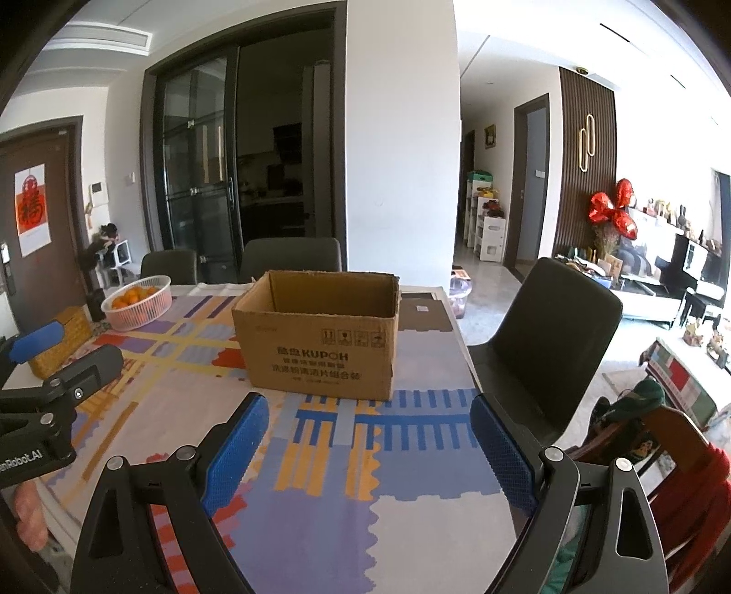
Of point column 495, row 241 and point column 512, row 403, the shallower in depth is point column 512, row 403.
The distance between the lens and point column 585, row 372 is 20.2 inches.
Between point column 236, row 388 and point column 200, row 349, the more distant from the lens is point column 200, row 349.
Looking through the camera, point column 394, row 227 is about 57.8 inches away.
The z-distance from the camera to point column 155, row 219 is 62.1 inches.
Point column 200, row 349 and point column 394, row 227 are 47.1 inches apart.
